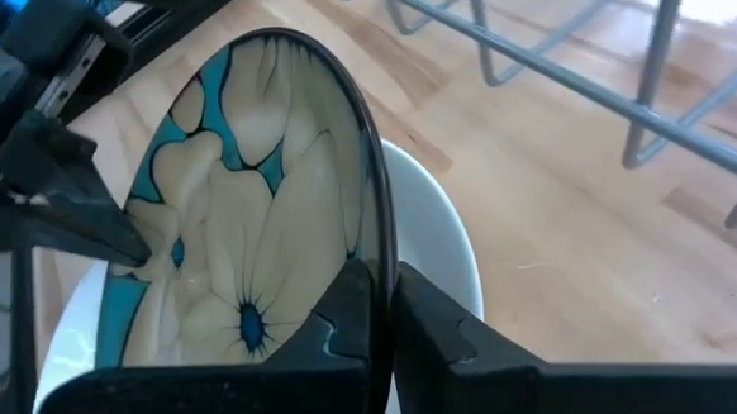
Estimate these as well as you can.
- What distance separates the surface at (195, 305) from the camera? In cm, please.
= 18.1
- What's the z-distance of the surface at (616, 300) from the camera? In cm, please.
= 16.3
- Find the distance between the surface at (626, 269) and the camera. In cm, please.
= 16.7
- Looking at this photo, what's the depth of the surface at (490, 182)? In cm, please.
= 20.8
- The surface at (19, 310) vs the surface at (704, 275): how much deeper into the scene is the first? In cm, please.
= 12.0
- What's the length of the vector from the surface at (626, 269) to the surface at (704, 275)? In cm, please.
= 2.5
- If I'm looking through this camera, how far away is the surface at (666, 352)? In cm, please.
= 14.9
